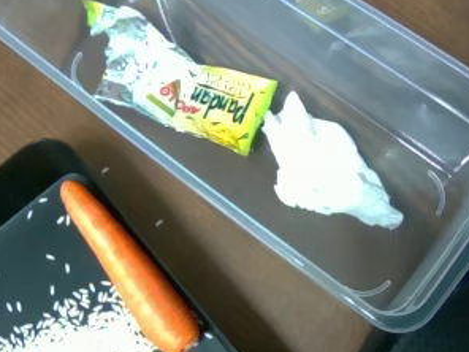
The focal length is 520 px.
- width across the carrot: 2.5 centimetres
